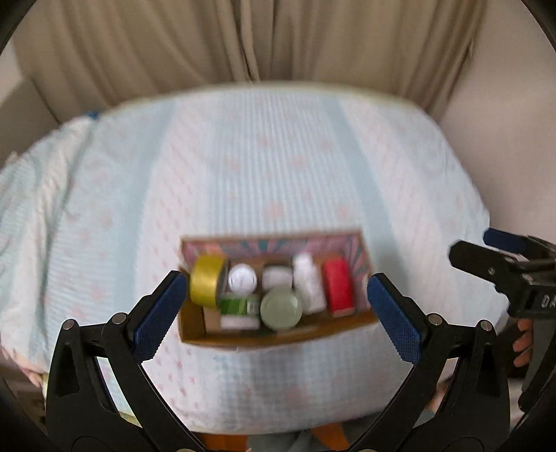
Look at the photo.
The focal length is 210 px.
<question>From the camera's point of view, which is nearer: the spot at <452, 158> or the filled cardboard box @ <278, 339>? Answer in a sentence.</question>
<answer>Between the spot at <452, 158> and the filled cardboard box @ <278, 339>, the one more in the foreground is the filled cardboard box @ <278, 339>.</answer>
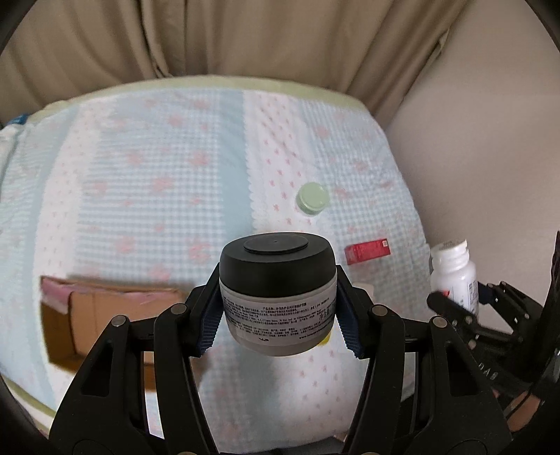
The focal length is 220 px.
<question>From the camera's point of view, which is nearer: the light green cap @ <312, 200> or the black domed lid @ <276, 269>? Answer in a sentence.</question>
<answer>Between the light green cap @ <312, 200> and the black domed lid @ <276, 269>, the one more in the foreground is the black domed lid.</answer>
